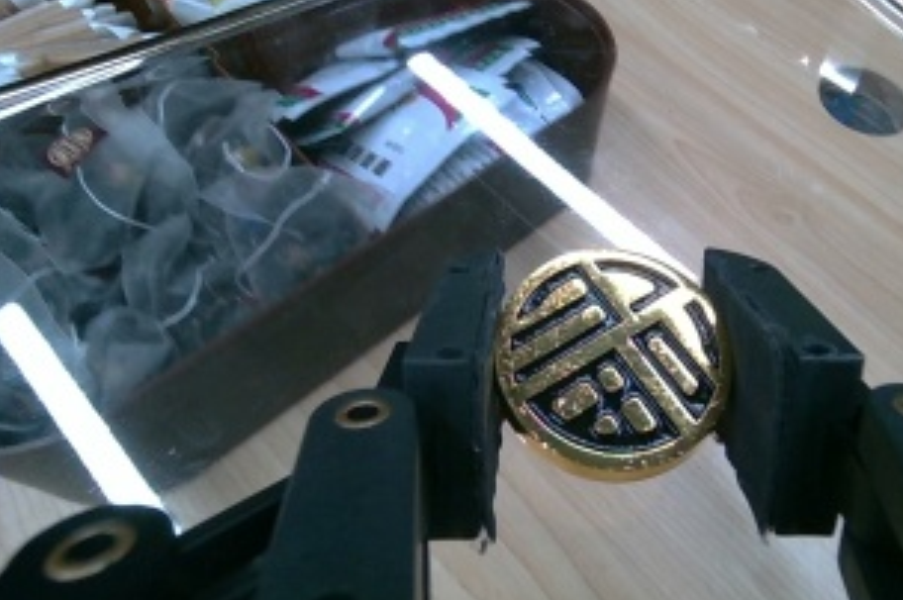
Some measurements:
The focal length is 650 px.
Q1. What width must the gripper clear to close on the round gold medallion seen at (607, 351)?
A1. Somewhere near 3 cm.

